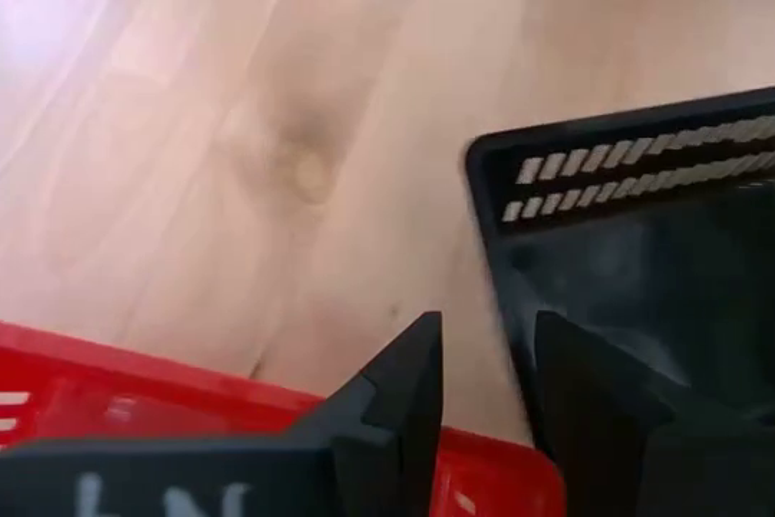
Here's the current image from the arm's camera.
Tool tip moves 16 centimeters along its heading. Still short of the black basket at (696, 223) afterwards? Return JSON. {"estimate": false}
Lateral offset, tool tip to the black basket? Answer in centimetres. Return JSON. Use signs: + is left. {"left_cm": -8.3}
Vertically, in the gripper's view, how far is the black basket from the jaws' center line? Answer in centimetres. Return JSON. Positive means up. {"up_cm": 0.6}
